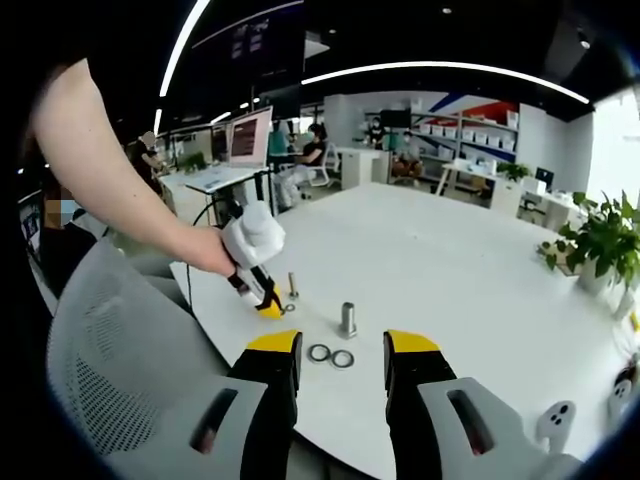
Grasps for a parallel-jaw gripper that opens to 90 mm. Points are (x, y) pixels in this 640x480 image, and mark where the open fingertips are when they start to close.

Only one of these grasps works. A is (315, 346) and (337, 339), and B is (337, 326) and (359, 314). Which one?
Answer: B

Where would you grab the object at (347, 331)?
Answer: [[332, 313], [363, 325]]

